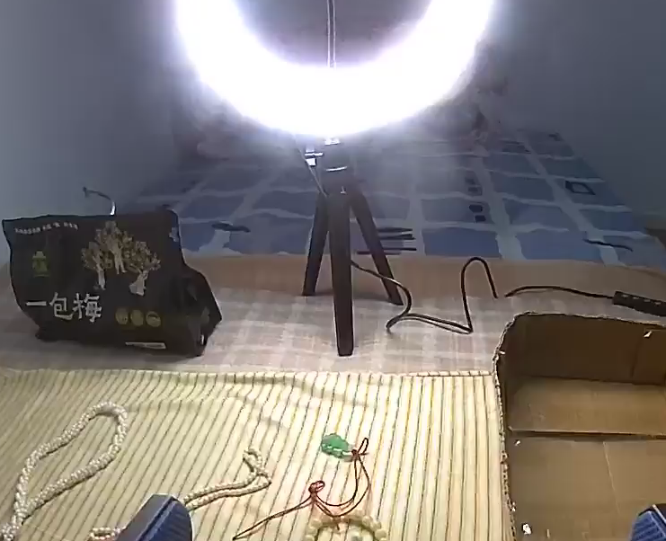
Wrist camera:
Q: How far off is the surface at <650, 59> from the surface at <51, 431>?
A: Approx. 1.835 m.
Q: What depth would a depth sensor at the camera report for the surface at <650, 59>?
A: Approx. 1.483 m.
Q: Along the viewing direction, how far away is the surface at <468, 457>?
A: Approx. 0.385 m.
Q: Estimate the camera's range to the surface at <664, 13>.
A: Approx. 1.401 m.
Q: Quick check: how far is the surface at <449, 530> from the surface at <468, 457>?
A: Approx. 0.071 m.
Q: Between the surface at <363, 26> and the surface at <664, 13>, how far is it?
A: Approx. 1.518 m.
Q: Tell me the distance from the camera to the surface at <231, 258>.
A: Approx. 0.746 m.
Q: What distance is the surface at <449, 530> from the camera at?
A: Approx. 0.326 m.
